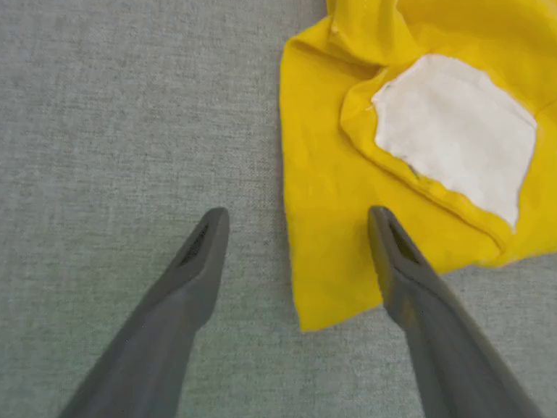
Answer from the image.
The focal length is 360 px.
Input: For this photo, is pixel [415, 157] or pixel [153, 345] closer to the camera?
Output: Pixel [153, 345].
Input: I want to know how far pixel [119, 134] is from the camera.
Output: 11.7cm.
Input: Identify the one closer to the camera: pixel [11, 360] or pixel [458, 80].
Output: Pixel [11, 360].
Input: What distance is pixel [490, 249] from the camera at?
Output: 11.0cm.
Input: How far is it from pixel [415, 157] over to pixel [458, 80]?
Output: 4.2cm.
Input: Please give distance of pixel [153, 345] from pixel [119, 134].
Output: 7.6cm.
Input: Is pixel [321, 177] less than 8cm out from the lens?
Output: Nope.
